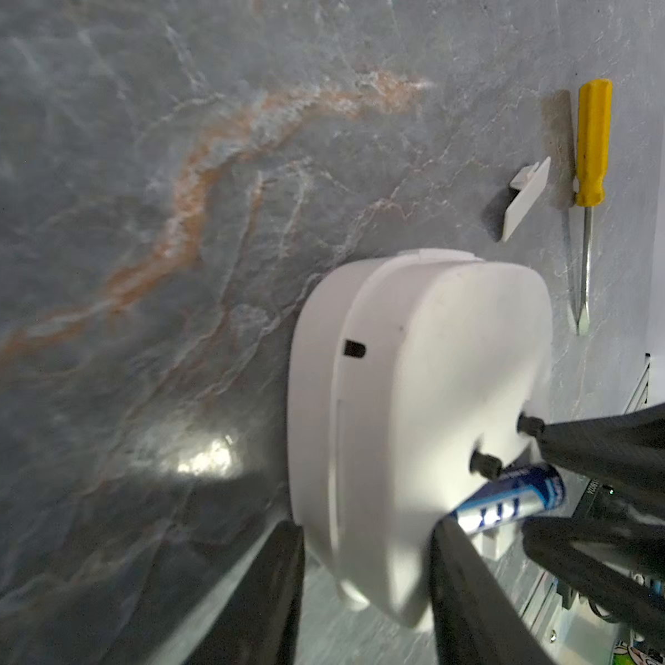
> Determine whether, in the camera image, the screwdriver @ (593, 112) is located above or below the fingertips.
above
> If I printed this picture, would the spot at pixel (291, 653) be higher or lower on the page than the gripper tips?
lower
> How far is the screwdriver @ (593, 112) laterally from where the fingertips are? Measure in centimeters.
right 13.6
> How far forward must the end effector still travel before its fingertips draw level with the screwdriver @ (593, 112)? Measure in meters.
0.185
